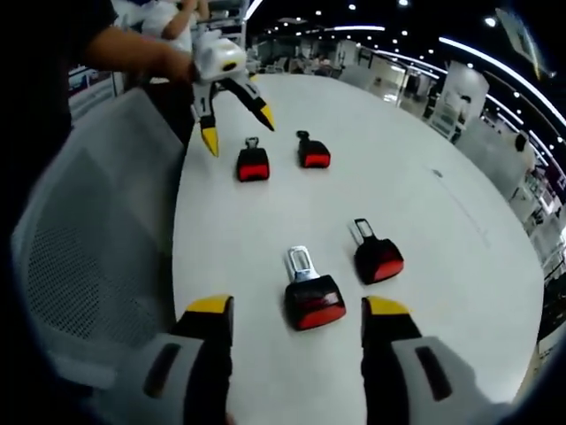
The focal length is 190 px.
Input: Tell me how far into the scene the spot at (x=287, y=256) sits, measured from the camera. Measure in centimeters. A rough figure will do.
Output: about 21 centimeters
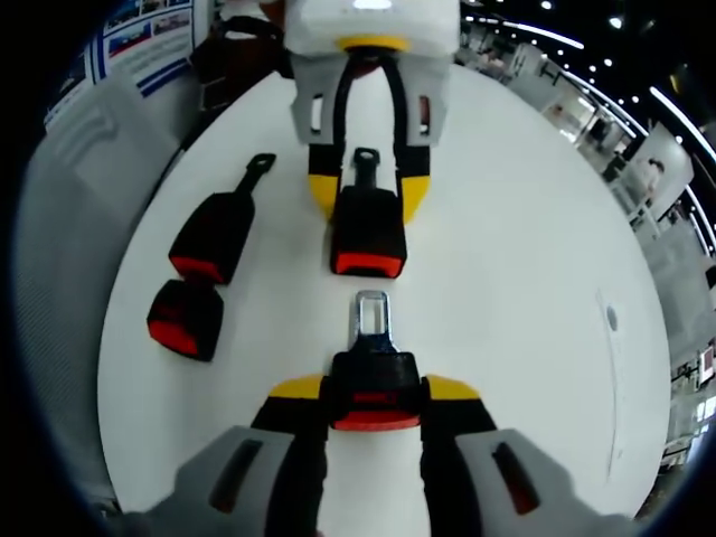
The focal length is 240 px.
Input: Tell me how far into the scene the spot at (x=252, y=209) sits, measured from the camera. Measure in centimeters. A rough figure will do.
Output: about 17 centimeters
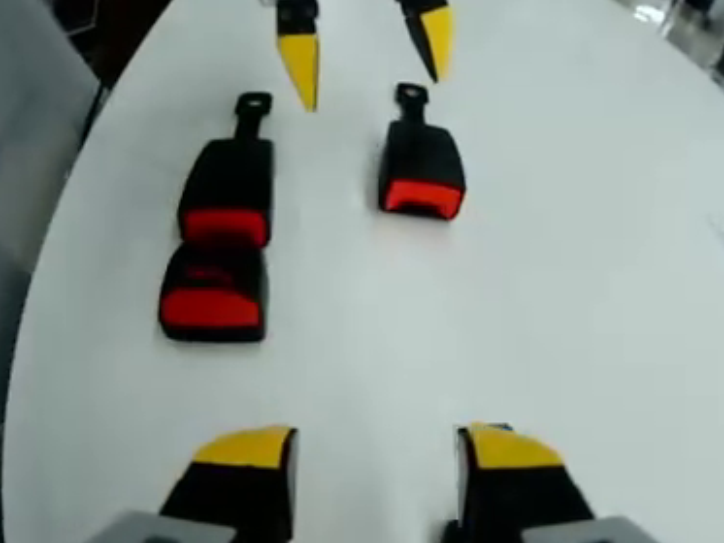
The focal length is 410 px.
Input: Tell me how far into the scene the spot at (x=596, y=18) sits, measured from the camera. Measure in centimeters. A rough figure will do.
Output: about 68 centimeters
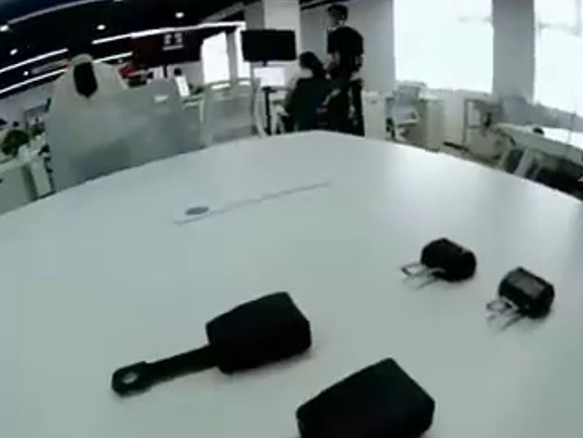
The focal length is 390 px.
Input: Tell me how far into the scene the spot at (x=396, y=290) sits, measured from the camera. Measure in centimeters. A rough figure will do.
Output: about 35 centimeters
